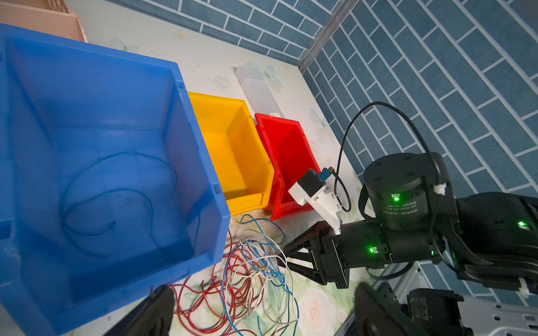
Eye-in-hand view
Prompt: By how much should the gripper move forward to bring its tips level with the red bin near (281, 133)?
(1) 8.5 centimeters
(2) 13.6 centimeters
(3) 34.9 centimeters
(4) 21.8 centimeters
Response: (3)

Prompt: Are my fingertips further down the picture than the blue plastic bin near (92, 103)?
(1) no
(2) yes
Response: (2)

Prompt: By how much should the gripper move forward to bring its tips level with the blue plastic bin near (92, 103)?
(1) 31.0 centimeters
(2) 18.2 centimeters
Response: (2)

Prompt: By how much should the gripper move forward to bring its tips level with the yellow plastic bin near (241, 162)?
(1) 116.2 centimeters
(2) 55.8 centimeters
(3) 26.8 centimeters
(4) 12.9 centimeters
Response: (3)

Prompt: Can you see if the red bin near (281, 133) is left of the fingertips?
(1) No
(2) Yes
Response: (1)

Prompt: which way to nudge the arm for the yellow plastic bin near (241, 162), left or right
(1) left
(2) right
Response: (1)

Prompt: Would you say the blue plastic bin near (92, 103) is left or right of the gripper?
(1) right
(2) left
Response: (2)

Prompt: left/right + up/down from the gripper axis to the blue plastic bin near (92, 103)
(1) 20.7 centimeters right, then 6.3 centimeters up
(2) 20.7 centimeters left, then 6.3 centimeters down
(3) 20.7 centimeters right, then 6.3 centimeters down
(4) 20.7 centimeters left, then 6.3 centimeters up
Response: (4)

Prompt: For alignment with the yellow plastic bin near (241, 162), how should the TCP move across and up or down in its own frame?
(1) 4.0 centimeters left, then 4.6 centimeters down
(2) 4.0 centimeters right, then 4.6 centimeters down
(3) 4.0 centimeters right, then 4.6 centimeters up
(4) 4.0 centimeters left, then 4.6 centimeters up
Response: (1)

